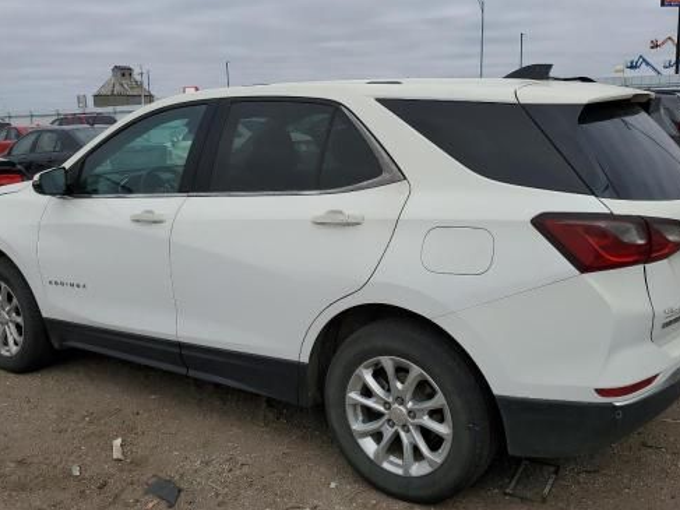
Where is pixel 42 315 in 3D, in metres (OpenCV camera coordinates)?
(-1.83, 0.37, 4.65)

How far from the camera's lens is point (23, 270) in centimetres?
467

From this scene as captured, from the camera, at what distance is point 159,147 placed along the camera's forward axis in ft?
13.6

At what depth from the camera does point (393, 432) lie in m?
3.19

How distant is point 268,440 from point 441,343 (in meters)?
1.35

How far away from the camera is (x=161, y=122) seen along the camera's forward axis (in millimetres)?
4113

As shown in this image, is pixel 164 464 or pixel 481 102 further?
pixel 164 464

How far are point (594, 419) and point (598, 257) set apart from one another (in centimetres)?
60

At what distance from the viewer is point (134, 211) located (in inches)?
158

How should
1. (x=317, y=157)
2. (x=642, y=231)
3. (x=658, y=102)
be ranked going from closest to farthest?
(x=642, y=231)
(x=317, y=157)
(x=658, y=102)

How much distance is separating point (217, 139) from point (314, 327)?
1143mm

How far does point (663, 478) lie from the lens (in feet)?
11.1

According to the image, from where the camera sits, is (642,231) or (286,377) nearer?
(642,231)

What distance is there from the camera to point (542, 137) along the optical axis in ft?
9.40

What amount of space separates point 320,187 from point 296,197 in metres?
0.12

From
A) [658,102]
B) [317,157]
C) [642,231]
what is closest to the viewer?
[642,231]

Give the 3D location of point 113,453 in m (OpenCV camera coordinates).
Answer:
(-1.14, 1.00, 3.80)

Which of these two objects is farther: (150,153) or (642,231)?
(150,153)

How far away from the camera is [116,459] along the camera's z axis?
374 cm

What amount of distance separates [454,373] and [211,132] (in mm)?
1787

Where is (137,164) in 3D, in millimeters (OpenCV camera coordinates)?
(-1127, -505, 4215)

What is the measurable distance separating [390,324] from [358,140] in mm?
815

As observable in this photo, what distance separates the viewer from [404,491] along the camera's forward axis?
10.4 ft
